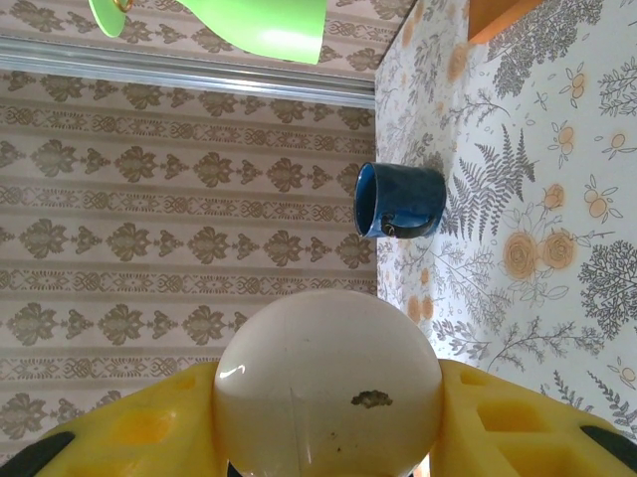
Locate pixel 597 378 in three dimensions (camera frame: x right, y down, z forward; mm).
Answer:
(176, 89, 245)

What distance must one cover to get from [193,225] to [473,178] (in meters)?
0.49

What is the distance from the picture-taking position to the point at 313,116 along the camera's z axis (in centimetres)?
77.8

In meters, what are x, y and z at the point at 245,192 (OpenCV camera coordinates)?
(-0.143, -0.086, 0.729)

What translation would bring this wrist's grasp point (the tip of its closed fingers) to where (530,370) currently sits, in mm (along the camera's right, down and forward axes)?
(163, 68, 209)

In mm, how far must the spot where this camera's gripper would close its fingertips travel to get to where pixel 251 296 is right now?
626

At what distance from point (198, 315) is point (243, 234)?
164mm

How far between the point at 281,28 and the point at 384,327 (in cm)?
28.0

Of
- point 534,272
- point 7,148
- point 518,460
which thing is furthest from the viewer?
point 7,148

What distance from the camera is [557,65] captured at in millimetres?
287

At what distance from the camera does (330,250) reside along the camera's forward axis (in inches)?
29.29

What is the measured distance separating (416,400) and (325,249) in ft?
2.18

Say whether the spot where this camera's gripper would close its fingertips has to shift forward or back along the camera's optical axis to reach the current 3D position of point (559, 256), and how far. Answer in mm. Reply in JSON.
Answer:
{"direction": "forward", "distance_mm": 186}

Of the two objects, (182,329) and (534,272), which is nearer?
(534,272)

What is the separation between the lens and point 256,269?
71.2cm

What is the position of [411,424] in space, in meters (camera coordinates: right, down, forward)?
(0.018, 0.037, 0.076)

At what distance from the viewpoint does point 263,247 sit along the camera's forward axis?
0.72m

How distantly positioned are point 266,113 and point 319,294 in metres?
0.73

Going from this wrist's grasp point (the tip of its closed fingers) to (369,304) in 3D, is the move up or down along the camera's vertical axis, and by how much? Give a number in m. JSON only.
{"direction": "up", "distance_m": 0.021}

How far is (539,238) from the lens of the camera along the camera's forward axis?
0.30m

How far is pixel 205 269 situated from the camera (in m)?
0.69

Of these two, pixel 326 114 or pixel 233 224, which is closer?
pixel 233 224

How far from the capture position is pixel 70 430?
0.213ft

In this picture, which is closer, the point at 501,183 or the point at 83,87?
the point at 501,183

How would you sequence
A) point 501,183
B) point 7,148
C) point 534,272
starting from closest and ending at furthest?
1. point 534,272
2. point 501,183
3. point 7,148

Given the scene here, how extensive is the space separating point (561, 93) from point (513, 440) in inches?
11.82

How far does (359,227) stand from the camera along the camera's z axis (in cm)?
48.9
